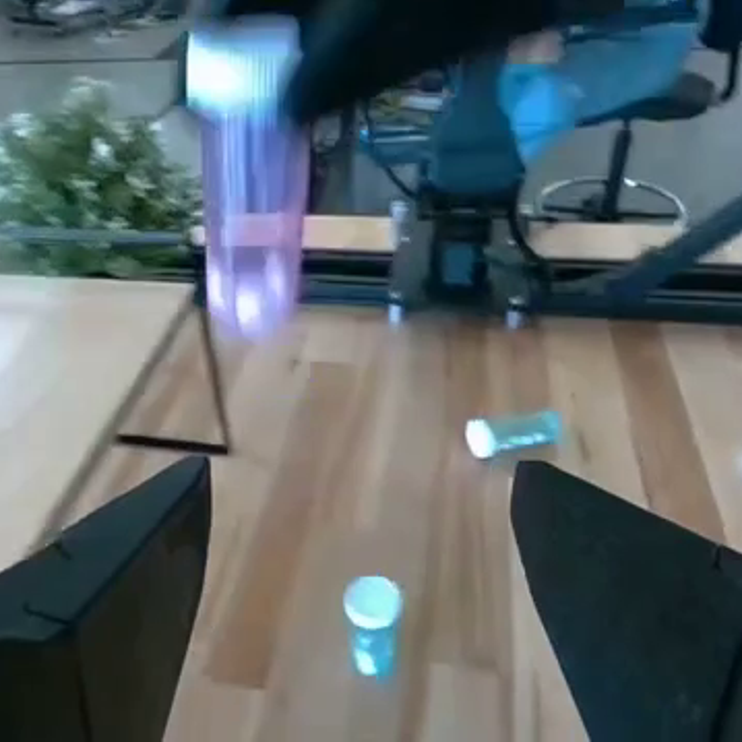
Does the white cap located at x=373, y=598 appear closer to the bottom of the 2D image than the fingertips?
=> yes
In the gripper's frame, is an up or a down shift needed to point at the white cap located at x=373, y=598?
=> down
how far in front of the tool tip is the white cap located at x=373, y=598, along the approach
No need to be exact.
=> 0.18 metres
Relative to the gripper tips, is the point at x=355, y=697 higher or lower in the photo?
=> lower
